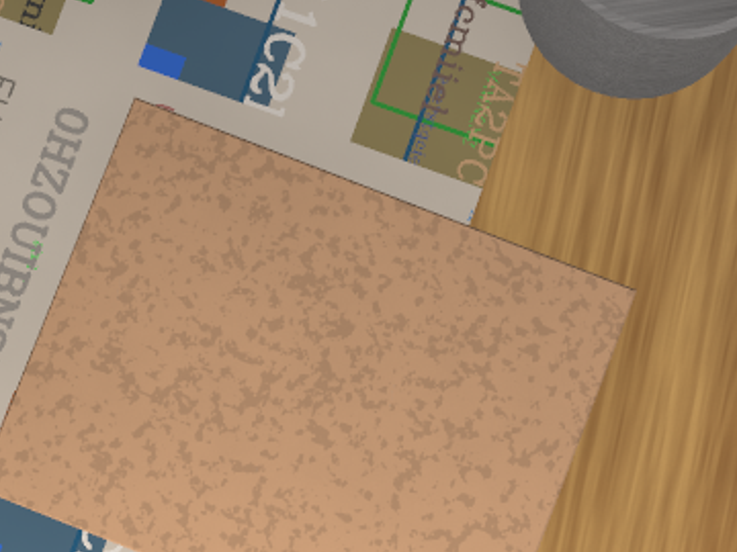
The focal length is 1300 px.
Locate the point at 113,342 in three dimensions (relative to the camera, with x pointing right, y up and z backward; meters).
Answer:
(-0.088, -0.023, -0.453)

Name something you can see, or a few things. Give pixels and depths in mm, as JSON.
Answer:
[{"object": "box", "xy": [308, 391], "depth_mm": 449}]

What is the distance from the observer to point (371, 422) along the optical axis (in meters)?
0.447

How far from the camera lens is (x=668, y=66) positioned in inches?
16.98

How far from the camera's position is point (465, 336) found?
0.448 meters

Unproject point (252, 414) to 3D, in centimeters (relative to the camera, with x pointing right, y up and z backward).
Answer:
(-4.0, -4.8, -44.9)

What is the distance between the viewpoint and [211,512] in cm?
44.6

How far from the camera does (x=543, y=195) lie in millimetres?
477

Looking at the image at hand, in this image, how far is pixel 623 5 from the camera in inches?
18.80

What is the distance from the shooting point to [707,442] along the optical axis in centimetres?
46.7

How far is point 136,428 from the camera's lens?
1.476 feet
